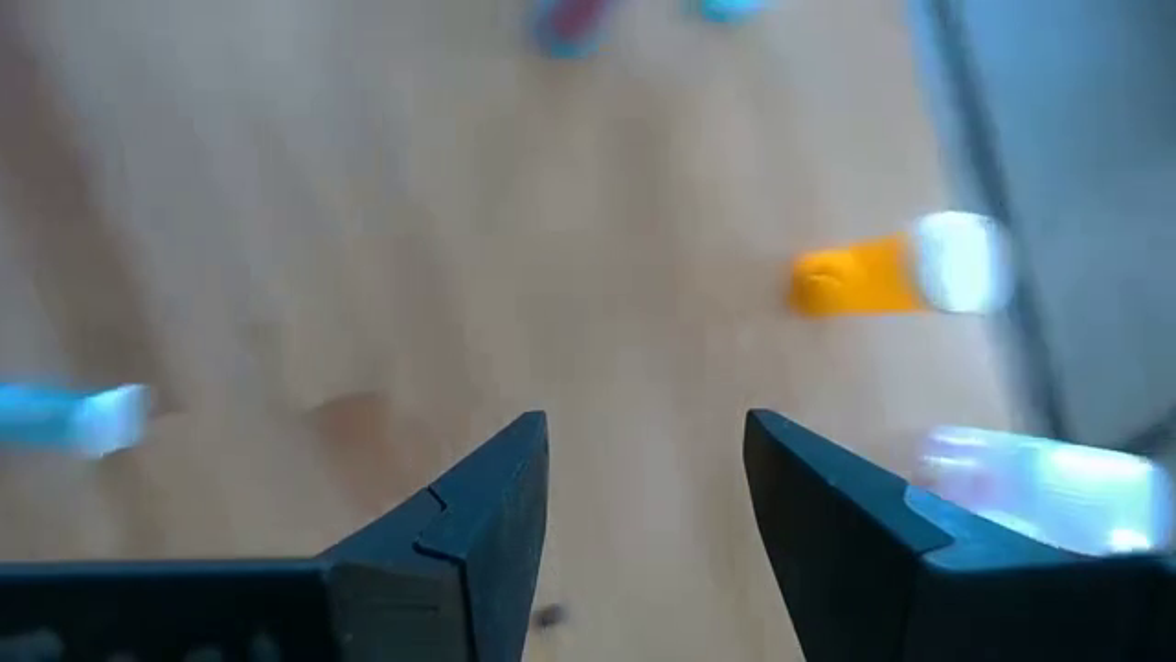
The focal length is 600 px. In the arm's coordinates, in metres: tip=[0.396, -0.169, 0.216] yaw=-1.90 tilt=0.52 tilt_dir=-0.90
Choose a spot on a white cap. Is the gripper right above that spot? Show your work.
White cap: pixel (107, 422)
Spot straight below the gripper: (560, 411)
Error right in the image ≈ -0.169 m
Error up in the image ≈ -0.010 m
Image right, in the arm's axes = (cos(yaw), sin(yaw)) = (cos(-1.90), sin(-1.90)) = (-0.323, -0.946)
Image up, in the arm's axes = (-sin(yaw), cos(yaw)) = (0.946, -0.323)
Move = error right × image right + error up × image up = -0.169 × (-0.323, -0.946) + (-0.010) × (0.946, -0.323) = (0.045, 0.163) m
New position = tip + move = (0.396, -0.169) + (0.045, 0.163) = (0.441, -0.006) m
Length of the move = √(0.045² + 0.163²) = 0.169 m
Lined up (within 0.02 m)? 0.169 ≥ 0.02, so no
